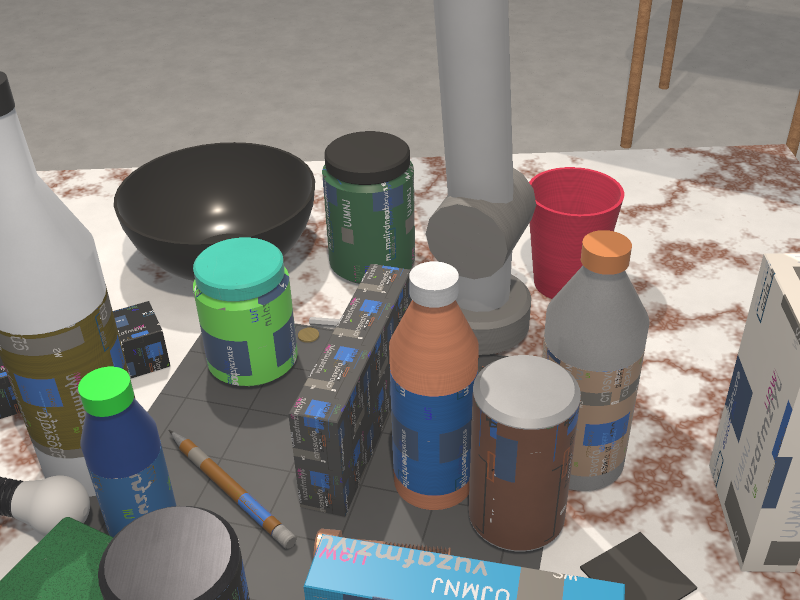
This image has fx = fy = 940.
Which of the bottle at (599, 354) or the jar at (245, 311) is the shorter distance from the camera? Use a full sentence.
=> In the depth comparison of the bottle at (599, 354) and the jar at (245, 311), the closer one is the bottle.
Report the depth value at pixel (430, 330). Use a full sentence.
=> Relative to the camera, pixel (430, 330) sits at a depth of 57.2 centimeters.
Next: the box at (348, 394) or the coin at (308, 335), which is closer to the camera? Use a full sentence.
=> Looking at the box at (348, 394) and the coin at (308, 335), what sits nearer the lens is the box.
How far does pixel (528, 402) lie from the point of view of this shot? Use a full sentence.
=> Seen from the camera, pixel (528, 402) lies at a depth of 56.4 centimeters.
